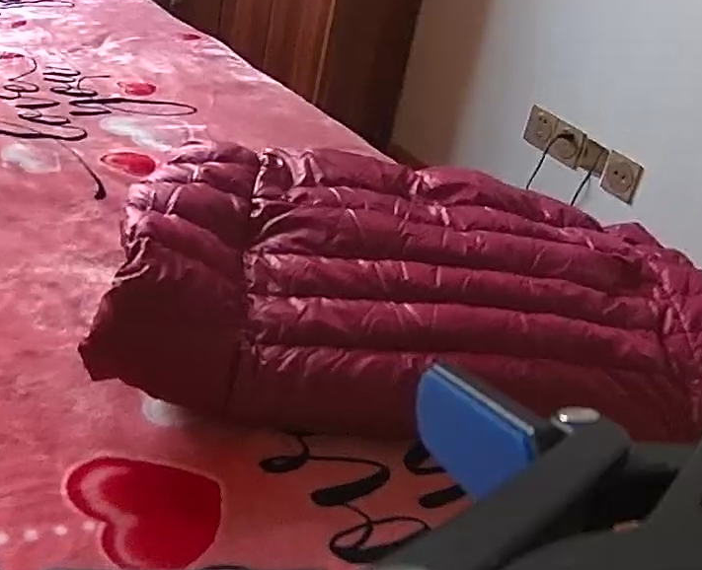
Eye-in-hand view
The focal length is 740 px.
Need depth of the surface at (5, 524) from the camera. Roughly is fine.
33 centimeters

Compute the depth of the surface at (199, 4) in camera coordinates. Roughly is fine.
219 centimeters

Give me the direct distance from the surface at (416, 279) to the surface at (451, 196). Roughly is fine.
15 centimeters

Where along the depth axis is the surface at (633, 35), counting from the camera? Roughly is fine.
142 centimeters

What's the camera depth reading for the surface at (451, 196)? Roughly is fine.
61 centimeters

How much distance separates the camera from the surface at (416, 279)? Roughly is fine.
48 centimeters

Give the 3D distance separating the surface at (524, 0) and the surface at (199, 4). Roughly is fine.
110 centimeters

